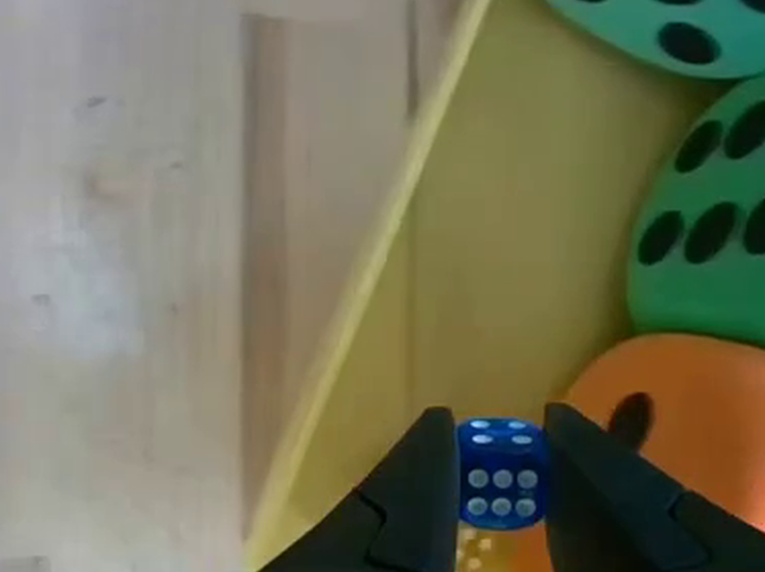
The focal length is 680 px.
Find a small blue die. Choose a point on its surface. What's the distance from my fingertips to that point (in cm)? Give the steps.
Where the fingertips would meet: at (511, 450), depth ≈ 10.9 cm
Small blue die: at (504, 444), depth ≈ 10.3 cm
Ahead = object depth − fingertip depth = 10.3 − 10.9 = -0.6 cm
Right of the fingertips ≈ -0.2 cm
Down from the fingertips ≈ -0.2 cm
Distance = √(ahead² + right² + down²) = √((-0.6)² + (-0.2)² + (-0.2)²) = 0.7 cm
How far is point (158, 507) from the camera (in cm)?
16.7
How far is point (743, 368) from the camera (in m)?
0.142
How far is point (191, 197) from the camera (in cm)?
16.8
